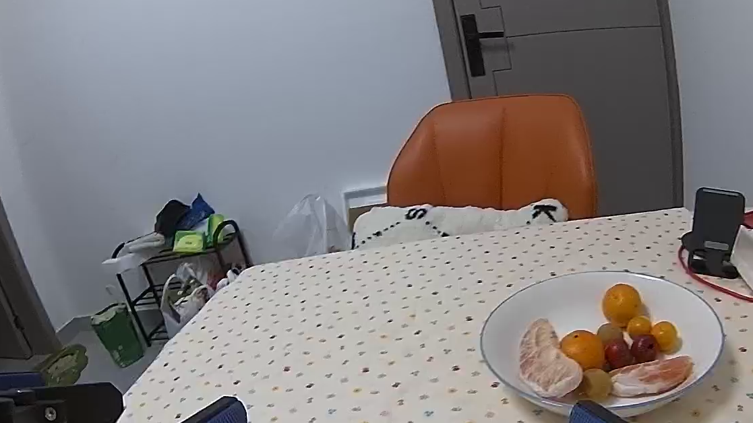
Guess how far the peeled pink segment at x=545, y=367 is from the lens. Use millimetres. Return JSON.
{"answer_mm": 374}

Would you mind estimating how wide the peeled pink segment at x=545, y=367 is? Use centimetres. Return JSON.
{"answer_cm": 3.8}

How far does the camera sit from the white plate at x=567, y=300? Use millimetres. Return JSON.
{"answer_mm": 471}

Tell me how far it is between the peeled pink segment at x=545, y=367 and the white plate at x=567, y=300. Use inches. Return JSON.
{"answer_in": 4.7}

